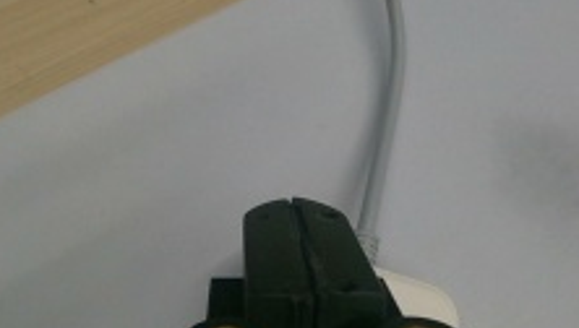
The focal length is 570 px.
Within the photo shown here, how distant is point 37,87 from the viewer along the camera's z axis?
0.264 metres

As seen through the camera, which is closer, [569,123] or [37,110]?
[37,110]

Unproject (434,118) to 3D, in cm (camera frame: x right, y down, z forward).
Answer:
(6.7, -2.1, 27.6)

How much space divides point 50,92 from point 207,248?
0.115 m

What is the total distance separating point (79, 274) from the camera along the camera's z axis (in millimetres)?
204

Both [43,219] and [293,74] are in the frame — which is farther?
[293,74]

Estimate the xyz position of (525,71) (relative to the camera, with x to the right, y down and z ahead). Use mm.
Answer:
(119, -46, 303)

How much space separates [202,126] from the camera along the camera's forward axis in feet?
0.809

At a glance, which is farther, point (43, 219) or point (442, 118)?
point (442, 118)

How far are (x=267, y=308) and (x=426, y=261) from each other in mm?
174

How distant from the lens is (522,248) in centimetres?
25.2

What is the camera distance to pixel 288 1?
293mm

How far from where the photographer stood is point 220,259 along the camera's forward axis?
0.219 m

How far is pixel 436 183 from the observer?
259mm

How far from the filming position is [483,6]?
321mm

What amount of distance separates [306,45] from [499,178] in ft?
0.358

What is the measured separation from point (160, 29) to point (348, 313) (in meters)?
0.248

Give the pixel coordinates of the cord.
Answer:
(392, 95)
